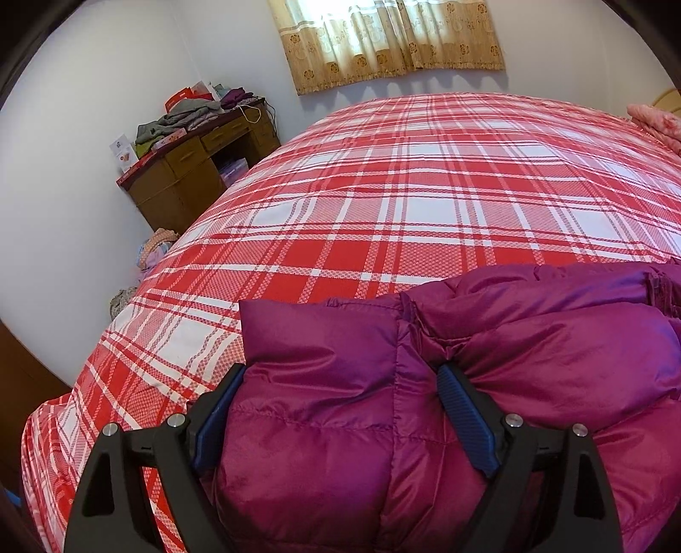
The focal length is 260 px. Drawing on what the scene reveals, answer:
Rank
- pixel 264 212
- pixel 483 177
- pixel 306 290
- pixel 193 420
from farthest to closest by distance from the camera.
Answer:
pixel 264 212
pixel 483 177
pixel 306 290
pixel 193 420

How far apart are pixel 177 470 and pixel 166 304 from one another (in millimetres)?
228

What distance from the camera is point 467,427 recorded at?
0.246ft

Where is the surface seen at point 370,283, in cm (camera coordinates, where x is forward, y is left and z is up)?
(17.8, -1.9, 0.6)

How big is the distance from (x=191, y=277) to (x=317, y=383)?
0.21 metres

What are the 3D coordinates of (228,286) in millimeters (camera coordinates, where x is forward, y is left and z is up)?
(214, 99, 4)

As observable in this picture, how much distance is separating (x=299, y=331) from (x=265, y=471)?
0.06 meters

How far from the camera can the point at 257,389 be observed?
97mm

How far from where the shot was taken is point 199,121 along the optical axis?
3.989 feet

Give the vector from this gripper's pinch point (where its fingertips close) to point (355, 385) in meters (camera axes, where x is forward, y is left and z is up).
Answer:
(-0.030, -0.005, -0.002)

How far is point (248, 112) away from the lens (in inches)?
60.28

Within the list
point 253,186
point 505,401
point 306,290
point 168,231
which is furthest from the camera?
point 168,231

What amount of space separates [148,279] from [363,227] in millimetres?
292

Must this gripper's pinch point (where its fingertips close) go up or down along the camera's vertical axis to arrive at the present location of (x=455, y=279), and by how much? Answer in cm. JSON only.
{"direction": "up", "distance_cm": 4.2}

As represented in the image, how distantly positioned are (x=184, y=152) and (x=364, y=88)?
1289 millimetres

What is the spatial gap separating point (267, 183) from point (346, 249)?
0.827 feet

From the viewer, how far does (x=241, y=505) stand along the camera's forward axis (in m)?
0.06

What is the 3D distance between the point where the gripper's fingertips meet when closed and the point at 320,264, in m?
0.09

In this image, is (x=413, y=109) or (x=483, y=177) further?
(x=413, y=109)

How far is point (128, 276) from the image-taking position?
132.6 cm

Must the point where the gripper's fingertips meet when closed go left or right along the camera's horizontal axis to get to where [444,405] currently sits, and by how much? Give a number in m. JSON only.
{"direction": "right", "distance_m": 0.042}

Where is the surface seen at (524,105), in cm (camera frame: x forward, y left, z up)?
(47.4, -52.5, 53.8)

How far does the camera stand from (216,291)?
0.706ft

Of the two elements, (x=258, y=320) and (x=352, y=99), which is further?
(x=352, y=99)

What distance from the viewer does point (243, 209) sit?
32.4cm

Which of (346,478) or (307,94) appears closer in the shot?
(346,478)

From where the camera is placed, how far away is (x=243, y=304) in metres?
0.12
